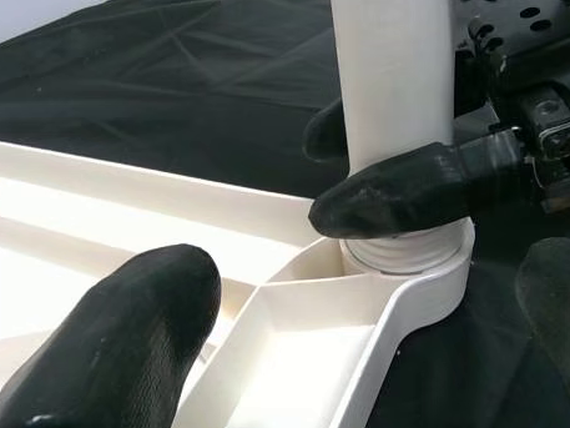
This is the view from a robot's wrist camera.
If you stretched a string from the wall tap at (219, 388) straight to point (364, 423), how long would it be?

Not in the image

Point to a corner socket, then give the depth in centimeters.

(407, 268), 17.5 cm

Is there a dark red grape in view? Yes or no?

No

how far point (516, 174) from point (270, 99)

22.6 cm

